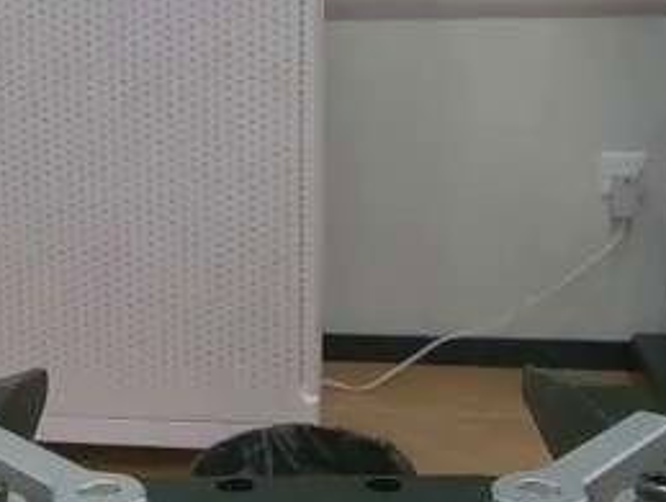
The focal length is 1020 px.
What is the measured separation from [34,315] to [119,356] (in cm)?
14.4

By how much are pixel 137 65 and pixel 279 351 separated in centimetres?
47.3

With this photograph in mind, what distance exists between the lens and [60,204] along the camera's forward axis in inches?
58.39

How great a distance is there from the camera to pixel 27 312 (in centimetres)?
152.7

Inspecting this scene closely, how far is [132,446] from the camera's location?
5.449 feet

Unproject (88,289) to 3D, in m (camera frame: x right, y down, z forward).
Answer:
(-0.370, 0.059, 1.515)

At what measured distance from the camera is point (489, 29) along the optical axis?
1.938 meters

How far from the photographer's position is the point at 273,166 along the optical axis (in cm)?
146.5

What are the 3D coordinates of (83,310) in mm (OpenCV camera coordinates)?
(-380, 90, 1523)

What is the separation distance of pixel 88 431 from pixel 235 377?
0.249 m

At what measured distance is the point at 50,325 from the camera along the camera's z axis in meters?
1.530

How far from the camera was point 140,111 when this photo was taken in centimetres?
144.6

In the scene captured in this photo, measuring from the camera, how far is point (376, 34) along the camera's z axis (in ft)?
6.383

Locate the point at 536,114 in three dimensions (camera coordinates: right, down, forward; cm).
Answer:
(38.6, -26.4, 197.6)

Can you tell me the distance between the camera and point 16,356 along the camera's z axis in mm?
1545

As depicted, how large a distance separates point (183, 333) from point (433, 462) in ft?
1.539
